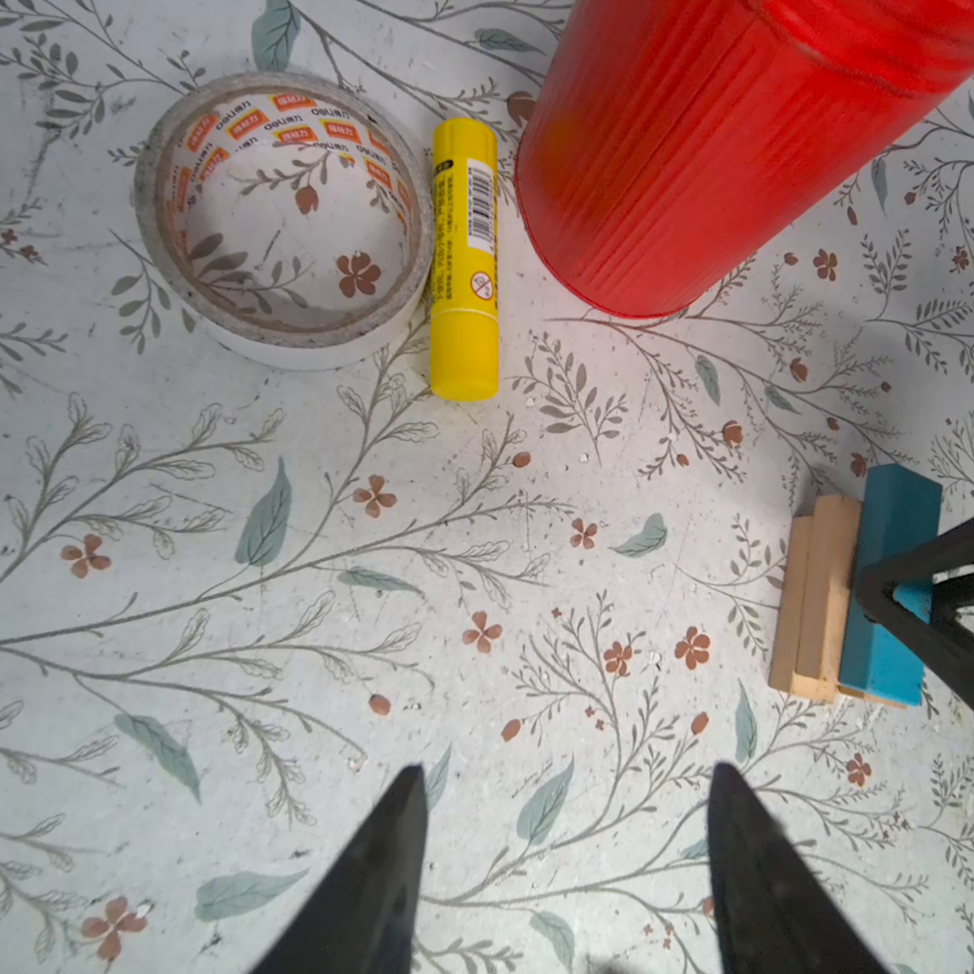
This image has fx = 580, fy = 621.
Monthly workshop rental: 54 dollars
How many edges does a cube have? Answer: 12 edges
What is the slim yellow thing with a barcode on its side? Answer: It looks like a glue stick.
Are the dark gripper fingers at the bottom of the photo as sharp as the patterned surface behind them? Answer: No, the fingers at the bottom are blurrier than the surface behind them.
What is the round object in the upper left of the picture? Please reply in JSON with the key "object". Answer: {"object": "roll of tape"}
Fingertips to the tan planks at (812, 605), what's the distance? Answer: 18.8 cm
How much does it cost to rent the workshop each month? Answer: 54 dollars
